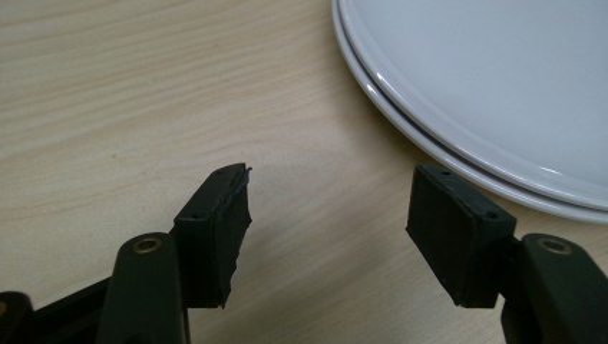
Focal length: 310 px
depth to the spot at pixel (349, 82)	6.0 in.
distance camera to the spot at pixel (35, 66)	5.7 in.
the spot at pixel (70, 307) camera distance	2.4 in.
the spot at pixel (531, 108) depth estimate	5.7 in.
